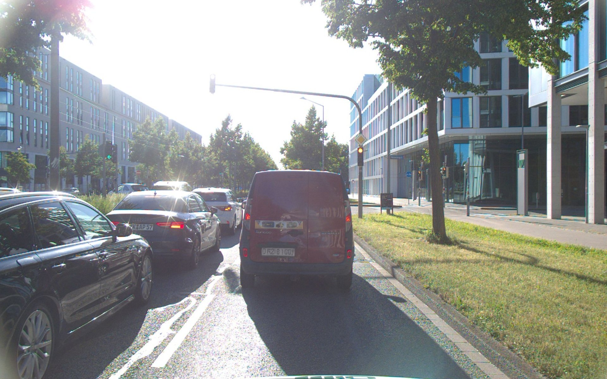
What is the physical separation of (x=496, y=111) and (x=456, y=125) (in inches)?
150

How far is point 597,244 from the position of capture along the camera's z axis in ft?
51.1

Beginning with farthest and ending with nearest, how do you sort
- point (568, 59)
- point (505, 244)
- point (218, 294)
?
point (505, 244)
point (568, 59)
point (218, 294)

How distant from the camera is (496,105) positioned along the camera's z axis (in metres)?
49.0

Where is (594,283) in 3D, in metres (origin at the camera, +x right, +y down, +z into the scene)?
(4.44, 1.43, 7.91)

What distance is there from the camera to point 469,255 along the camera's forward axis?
35.7 feet

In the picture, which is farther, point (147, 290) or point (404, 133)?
point (404, 133)

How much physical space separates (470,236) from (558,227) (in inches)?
331

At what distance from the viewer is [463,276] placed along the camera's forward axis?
26.9ft

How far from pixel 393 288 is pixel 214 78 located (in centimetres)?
1715

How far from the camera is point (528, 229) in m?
21.3

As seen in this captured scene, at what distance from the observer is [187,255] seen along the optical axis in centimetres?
914

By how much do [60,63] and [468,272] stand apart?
1634cm

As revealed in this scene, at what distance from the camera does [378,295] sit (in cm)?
758

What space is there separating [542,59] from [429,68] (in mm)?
2825

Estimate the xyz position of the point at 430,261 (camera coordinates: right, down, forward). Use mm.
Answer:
(2343, 1365, 9783)

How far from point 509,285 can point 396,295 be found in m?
1.71

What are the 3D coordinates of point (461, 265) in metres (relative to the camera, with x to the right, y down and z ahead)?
(2.78, 1.37, 9.27)

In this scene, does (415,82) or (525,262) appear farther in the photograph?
(415,82)

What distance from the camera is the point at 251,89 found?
77.1ft

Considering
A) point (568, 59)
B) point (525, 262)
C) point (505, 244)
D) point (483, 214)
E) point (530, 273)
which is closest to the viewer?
point (530, 273)

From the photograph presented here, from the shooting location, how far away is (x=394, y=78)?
14.3 m
